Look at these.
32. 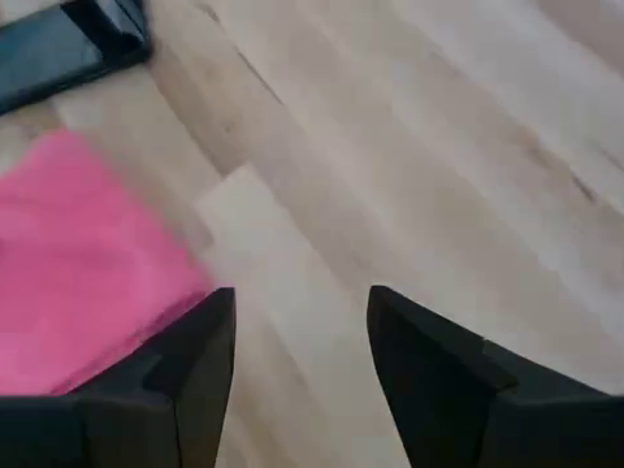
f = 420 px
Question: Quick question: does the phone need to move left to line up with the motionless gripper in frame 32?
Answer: No

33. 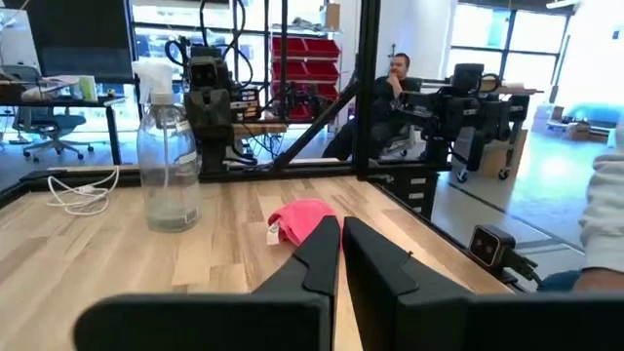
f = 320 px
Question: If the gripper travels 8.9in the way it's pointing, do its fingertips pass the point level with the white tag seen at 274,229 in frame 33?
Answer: No

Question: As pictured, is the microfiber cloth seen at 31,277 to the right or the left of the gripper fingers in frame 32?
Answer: Left

